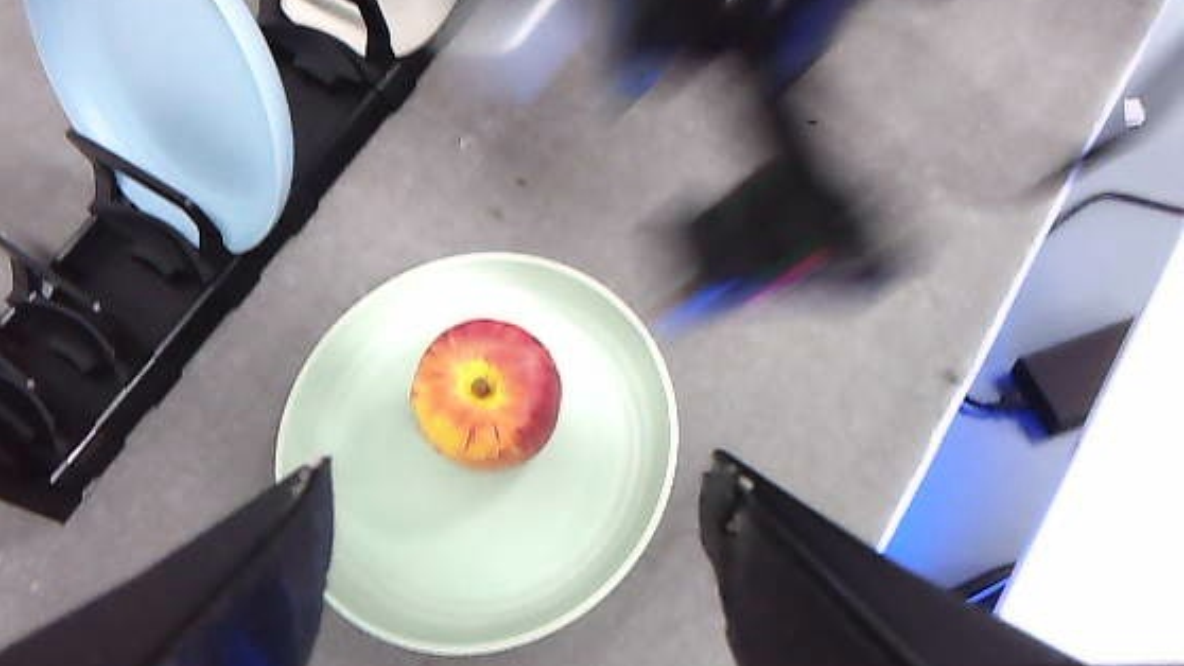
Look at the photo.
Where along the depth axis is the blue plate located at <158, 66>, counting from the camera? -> Around 53.8 centimeters.
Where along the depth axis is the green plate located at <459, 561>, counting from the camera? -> Around 46.4 centimeters.
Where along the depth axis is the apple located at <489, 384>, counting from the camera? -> Around 45.0 centimeters.
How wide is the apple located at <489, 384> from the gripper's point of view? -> Probably around 7.1 centimeters.
